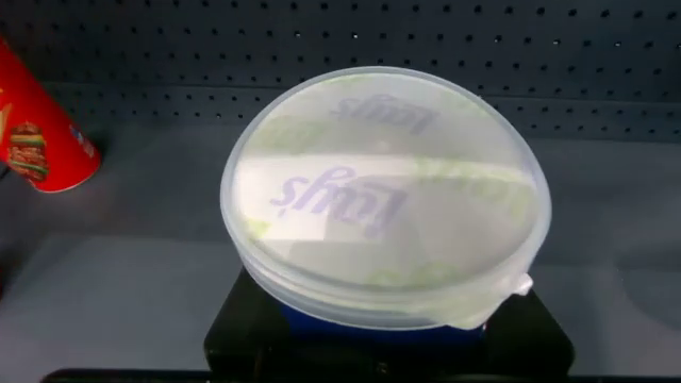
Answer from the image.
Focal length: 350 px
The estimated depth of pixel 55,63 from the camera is 35.0 cm.
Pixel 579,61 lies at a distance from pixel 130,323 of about 43.5 cm.
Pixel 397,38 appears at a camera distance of 31.6 cm.
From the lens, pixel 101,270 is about 29.0 cm away.
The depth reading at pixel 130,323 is 26.3 cm.
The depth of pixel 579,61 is 31.6 cm.
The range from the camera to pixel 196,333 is 25.8 cm.
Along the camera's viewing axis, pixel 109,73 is 35.9 cm out.
